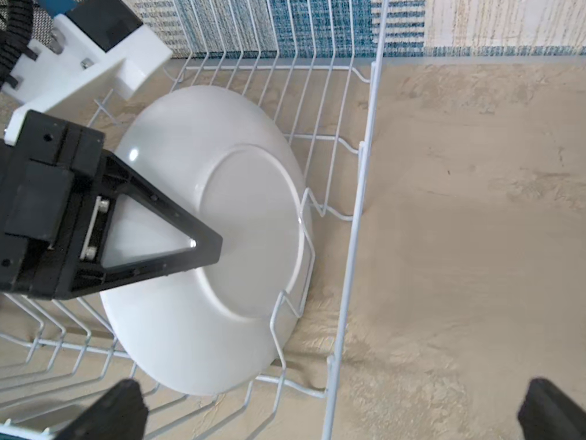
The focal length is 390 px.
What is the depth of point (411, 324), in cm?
32.5
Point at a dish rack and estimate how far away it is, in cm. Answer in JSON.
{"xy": [276, 32], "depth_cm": 54.6}
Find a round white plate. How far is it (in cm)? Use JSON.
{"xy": [202, 143], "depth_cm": 25.4}
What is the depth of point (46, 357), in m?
0.353
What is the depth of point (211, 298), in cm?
23.5
